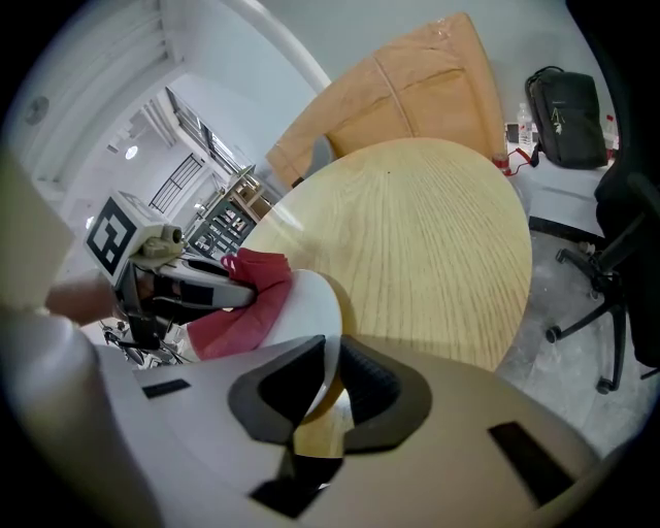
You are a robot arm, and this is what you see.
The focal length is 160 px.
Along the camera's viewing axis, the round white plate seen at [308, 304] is 13.8 centimetres out.
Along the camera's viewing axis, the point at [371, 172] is 25.2 centimetres out.
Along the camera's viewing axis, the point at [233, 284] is 15.1 centimetres out.
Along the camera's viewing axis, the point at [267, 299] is 16.8 centimetres out.
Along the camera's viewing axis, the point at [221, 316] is 14.3 centimetres out.
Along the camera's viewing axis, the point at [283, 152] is 133.1 centimetres out.
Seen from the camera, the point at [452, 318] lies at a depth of 7.8 centimetres.
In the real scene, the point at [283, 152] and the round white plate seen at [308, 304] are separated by 169.2 centimetres, point to point.
